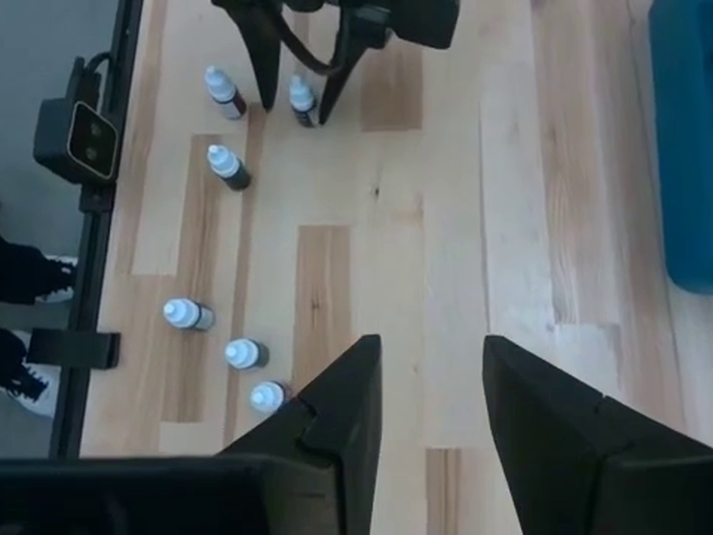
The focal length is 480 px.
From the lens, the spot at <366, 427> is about 7.8 cm away.
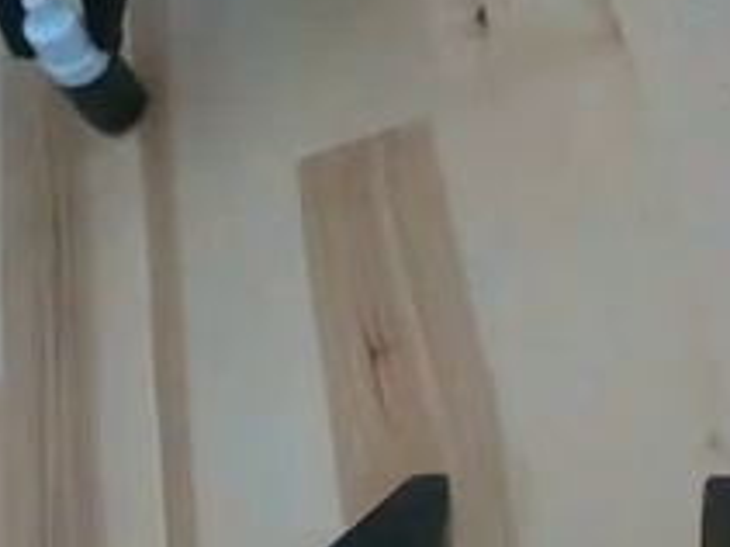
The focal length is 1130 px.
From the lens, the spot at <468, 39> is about 29.4 cm away.
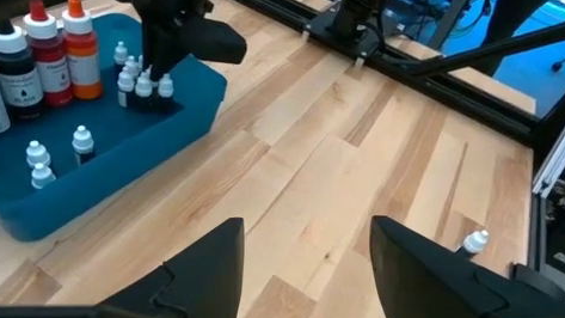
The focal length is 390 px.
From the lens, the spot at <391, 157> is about 52.2 cm away.
